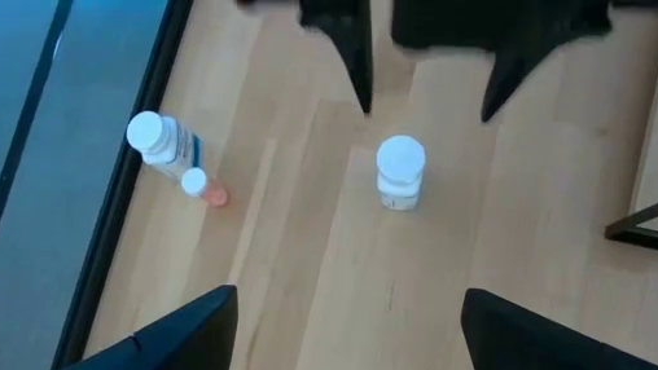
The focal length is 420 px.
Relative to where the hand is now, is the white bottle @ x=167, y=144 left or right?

With respect to the fingers, the white bottle @ x=167, y=144 is located on the left.

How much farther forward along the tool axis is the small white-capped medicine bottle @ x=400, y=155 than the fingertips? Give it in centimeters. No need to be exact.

Counting only the direction the gripper points, the small white-capped medicine bottle @ x=400, y=155 is ahead of the jaw tips by 25 cm.

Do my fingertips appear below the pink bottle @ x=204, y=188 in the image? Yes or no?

Yes.

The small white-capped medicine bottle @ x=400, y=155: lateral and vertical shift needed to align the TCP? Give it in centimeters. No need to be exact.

Pointing the fingers straight at the small white-capped medicine bottle @ x=400, y=155 calls for a shift of 6 cm to the right and 0 cm up.

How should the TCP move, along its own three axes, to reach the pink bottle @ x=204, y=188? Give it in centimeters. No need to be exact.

The fingertips will meet the pink bottle @ x=204, y=188 after a gripper-frame move of 12 cm to the left, 4 cm down and 30 cm forward.

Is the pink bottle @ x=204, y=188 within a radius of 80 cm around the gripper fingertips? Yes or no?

Yes.

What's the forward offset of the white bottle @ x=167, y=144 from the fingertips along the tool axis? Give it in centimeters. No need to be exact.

Looking down the gripper's axis, the fingertips are behind the white bottle @ x=167, y=144 by 32 cm.

